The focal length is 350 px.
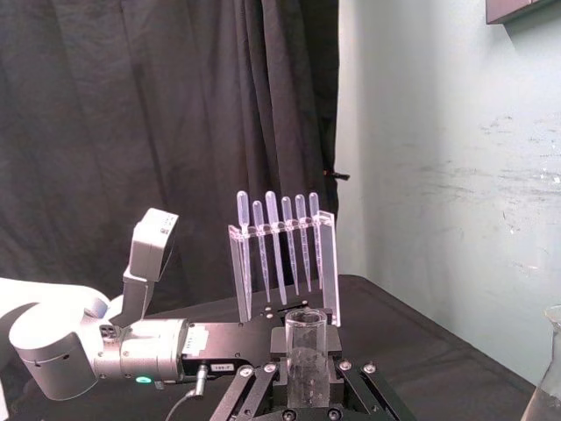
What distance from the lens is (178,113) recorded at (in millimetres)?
1099

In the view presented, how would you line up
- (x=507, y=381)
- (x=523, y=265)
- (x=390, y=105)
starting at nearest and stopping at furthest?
(x=507, y=381) → (x=523, y=265) → (x=390, y=105)

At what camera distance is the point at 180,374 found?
32.4 centimetres

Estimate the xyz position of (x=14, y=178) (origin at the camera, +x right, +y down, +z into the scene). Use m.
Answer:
(-0.857, -0.120, 1.088)

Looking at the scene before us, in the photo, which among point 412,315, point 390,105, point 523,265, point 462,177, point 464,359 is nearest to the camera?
point 464,359

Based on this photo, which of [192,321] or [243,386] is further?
[192,321]

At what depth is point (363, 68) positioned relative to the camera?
115.1 cm

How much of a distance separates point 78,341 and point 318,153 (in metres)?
0.708

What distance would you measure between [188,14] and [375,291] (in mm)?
972

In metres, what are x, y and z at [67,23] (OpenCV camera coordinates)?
(-0.645, -0.574, 1.018)

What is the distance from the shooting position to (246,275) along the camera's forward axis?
530 millimetres

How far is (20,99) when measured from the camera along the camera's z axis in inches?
41.18

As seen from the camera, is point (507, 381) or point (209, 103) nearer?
point (507, 381)

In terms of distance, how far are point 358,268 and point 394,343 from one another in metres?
0.919

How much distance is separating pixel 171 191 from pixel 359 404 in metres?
1.099

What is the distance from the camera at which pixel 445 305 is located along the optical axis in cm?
95.8

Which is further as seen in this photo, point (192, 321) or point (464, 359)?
point (192, 321)

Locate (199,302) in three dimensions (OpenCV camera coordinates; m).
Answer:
(-0.300, 0.307, 1.228)

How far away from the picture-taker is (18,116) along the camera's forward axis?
1.055m

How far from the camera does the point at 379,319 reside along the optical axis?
0.592 metres

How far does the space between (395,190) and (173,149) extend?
72.5cm

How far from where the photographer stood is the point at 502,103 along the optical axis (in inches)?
27.22

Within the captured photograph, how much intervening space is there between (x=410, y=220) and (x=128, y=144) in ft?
3.011
